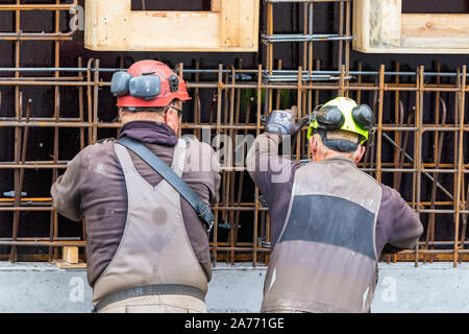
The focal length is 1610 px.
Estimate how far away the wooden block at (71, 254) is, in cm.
1295.3
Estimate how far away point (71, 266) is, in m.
12.879
